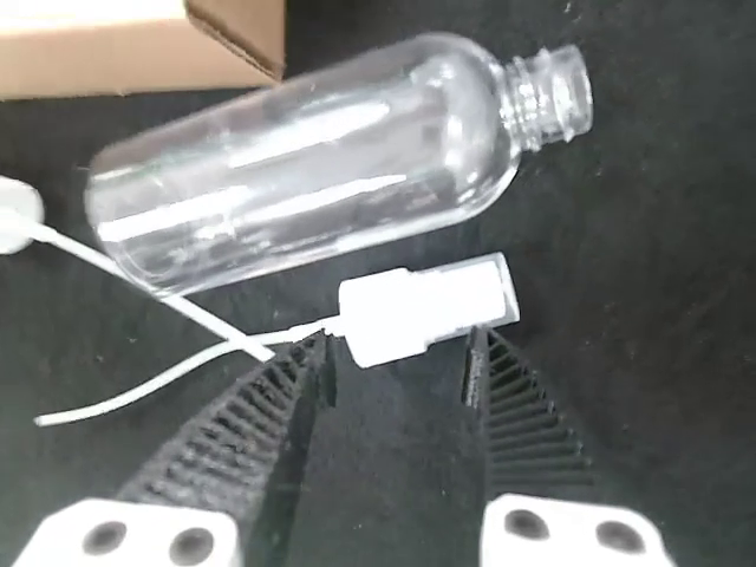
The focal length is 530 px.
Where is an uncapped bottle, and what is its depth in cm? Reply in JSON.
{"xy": [308, 165], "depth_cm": 12.0}
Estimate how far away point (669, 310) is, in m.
0.14
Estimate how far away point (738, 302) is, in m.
0.13
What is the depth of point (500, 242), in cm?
14.4
